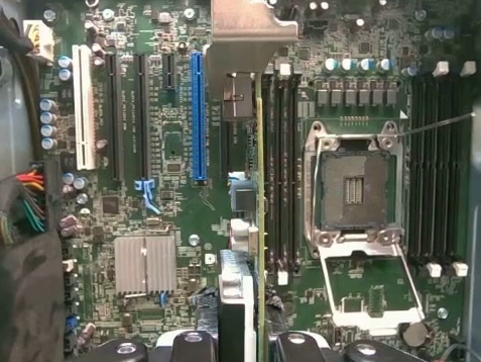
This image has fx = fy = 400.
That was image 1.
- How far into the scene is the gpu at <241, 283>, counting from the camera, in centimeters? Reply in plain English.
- Looks like 13.0 centimetres.
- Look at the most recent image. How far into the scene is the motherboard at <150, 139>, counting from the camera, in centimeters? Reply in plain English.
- It's roughly 28.6 centimetres from the lens.
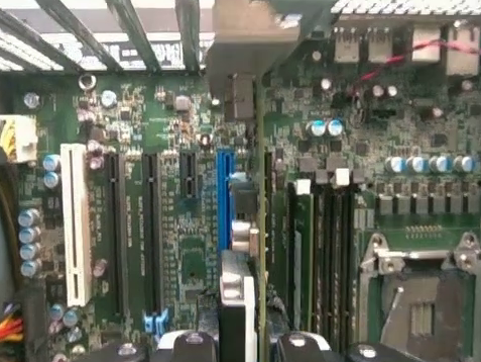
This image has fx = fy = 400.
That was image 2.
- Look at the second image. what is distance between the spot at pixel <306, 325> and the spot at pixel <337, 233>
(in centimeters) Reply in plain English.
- 5.4 centimetres or so.
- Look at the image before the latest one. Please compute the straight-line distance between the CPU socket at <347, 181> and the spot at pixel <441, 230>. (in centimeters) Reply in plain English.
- Somewhere around 8.3 centimetres.
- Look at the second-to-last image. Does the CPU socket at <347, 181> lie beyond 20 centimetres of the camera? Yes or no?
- yes
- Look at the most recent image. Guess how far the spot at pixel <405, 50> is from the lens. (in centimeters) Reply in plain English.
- Estimated at 21.0 centimetres.
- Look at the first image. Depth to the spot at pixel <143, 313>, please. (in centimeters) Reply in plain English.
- It's roughly 29.9 centimetres from the lens.
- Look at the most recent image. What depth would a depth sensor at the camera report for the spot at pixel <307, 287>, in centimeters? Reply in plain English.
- The camera is 21.3 centimetres from the spot at pixel <307, 287>.
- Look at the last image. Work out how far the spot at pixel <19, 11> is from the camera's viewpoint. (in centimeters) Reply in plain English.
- 12.4 centimetres or so.
